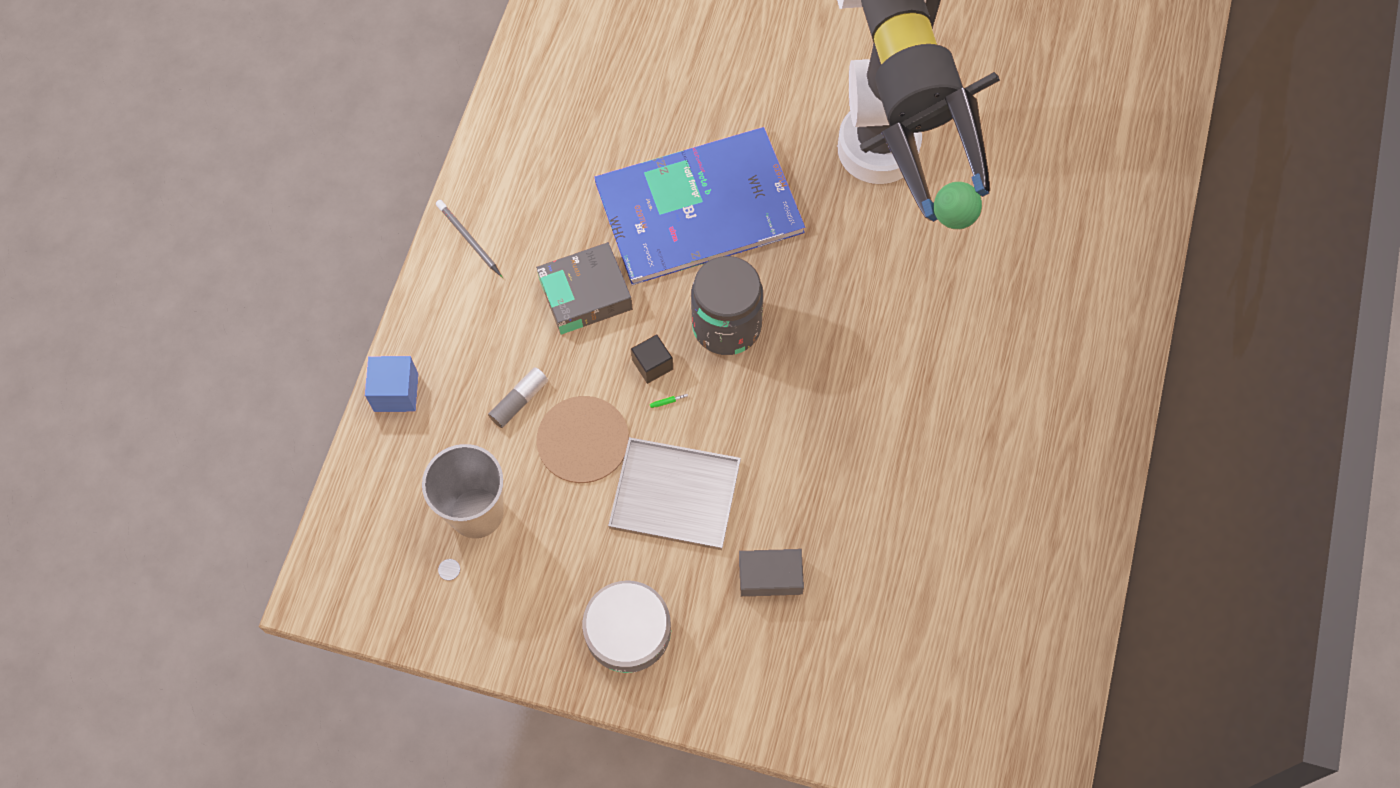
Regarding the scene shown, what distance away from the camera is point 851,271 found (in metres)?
1.652

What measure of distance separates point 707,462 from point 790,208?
30.6 centimetres

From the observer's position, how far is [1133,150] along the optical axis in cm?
170.7

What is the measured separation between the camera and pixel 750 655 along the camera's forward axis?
58.63 inches

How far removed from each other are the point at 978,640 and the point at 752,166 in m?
0.573

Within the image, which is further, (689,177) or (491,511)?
(689,177)

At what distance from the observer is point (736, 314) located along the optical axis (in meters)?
1.529

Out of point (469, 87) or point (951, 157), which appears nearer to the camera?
point (951, 157)

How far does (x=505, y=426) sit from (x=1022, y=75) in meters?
0.716

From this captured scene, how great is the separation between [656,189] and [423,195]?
0.821 metres

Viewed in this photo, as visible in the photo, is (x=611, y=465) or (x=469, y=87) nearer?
(x=611, y=465)

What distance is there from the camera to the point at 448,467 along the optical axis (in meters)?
1.500

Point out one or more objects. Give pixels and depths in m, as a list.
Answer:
- tray (675,493): 1.552 m
- coaster (582,439): 1.575 m

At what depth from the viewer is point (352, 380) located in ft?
7.467

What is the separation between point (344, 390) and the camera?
2.270 m

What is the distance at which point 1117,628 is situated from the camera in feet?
4.905

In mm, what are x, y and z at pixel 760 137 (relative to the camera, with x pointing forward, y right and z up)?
(1704, 68, 287)

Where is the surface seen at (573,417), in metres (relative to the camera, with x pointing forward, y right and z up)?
(1.585, -0.132, -0.024)
